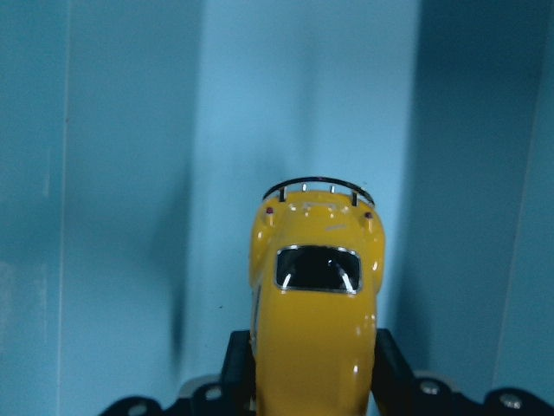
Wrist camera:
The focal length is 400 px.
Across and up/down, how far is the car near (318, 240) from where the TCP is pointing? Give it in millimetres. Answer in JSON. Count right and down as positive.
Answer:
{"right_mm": 1, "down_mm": -51}
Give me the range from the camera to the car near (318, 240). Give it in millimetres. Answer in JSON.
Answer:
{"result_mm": 129}
